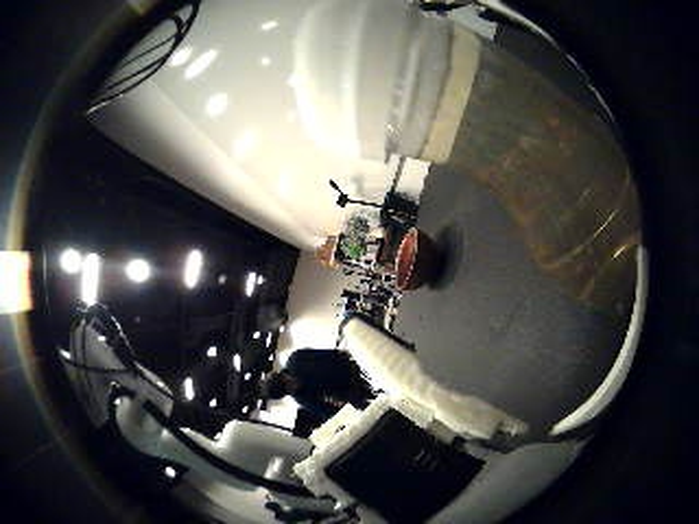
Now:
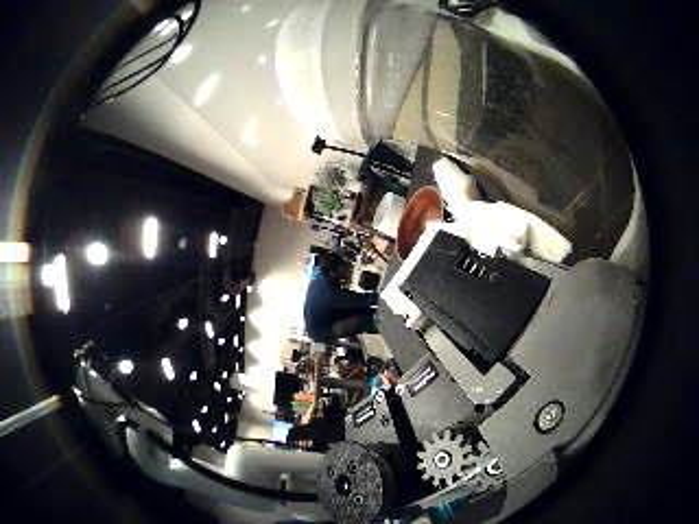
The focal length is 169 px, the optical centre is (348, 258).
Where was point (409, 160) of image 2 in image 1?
[421, 205]
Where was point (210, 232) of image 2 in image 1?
[248, 272]
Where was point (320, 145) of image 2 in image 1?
[343, 199]
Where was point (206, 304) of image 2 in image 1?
[238, 338]
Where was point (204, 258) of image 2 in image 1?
[240, 295]
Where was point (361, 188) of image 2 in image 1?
[383, 234]
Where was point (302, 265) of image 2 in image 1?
[334, 309]
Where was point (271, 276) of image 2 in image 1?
[304, 318]
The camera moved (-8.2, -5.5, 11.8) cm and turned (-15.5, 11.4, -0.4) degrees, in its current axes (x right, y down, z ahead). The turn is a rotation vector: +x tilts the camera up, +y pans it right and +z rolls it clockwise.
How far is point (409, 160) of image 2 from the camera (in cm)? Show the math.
In image 1: (421, 205)
Lens distortion: too large to triangulate
Depth ≈ 100.0 cm
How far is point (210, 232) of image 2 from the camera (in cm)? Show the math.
In image 1: (248, 272)
Lens distortion: too large to triangulate
Depth ≈ 343.5 cm
